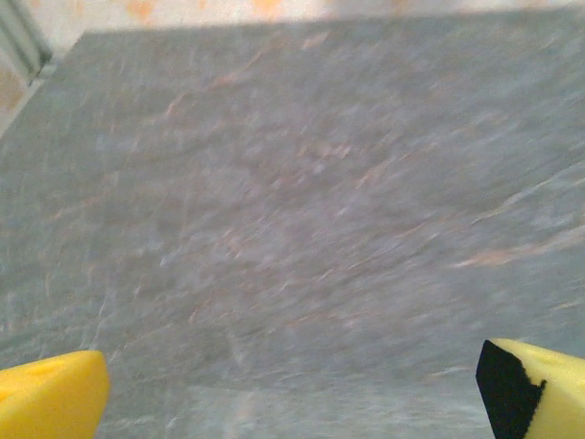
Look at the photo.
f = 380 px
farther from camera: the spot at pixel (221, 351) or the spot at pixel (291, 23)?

The spot at pixel (291, 23), by depth.

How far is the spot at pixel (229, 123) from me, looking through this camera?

The depth is 31.4 cm.

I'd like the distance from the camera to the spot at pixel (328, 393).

Approximately 18.2 cm.

